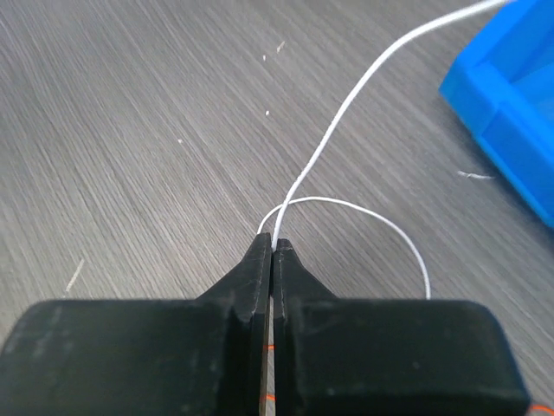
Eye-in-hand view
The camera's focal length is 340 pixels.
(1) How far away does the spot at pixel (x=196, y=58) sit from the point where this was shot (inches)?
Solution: 12 inches
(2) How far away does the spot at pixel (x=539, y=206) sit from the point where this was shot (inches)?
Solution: 8 inches
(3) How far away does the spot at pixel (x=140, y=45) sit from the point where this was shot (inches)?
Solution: 12 inches
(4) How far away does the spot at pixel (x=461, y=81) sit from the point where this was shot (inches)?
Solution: 8 inches
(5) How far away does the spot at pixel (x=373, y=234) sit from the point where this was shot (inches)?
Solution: 9 inches
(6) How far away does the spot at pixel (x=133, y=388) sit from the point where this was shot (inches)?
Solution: 1 inch
